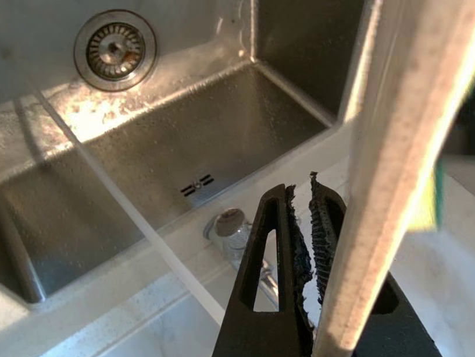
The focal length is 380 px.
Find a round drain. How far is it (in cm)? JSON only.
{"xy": [114, 42], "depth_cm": 50.7}
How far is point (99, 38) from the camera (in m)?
0.49
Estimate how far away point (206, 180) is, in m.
0.56
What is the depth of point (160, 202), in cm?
53.2
